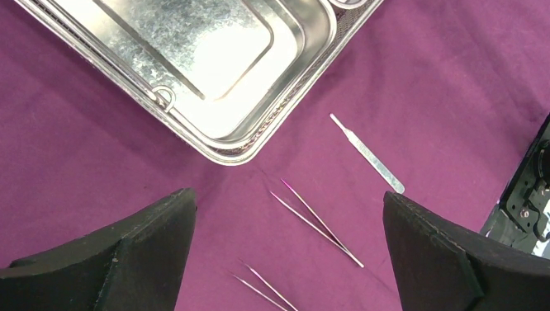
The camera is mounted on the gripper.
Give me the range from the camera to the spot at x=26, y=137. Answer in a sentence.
Along the camera's viewing axis, the spot at x=26, y=137 is 270 mm out.
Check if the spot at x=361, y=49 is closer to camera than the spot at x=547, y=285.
No.
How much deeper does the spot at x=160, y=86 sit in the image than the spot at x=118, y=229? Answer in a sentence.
Compared with the spot at x=118, y=229, the spot at x=160, y=86 is farther from the lens by 197 mm.
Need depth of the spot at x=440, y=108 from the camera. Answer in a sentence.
The spot at x=440, y=108 appears at a camera distance of 413 mm.
